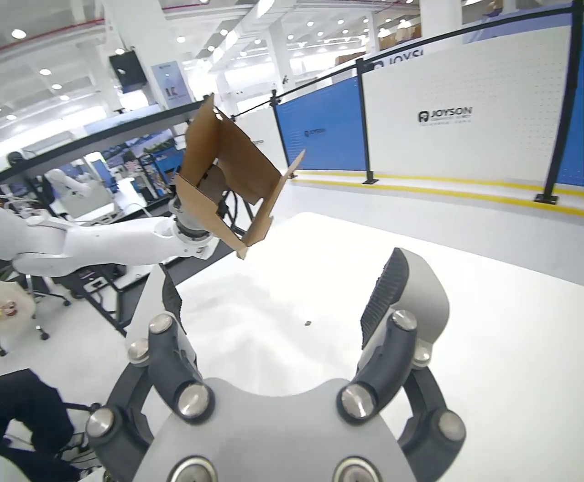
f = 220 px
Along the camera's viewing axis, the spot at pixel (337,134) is 2.21 m out.
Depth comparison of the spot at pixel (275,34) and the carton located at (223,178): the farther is the spot at pixel (275,34).
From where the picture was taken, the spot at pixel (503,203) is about 1.51 m away.
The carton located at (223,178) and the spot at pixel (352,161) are 2.21 m apart.
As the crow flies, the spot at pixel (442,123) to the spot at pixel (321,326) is 1.81 m.
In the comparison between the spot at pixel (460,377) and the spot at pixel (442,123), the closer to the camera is the spot at pixel (460,377).
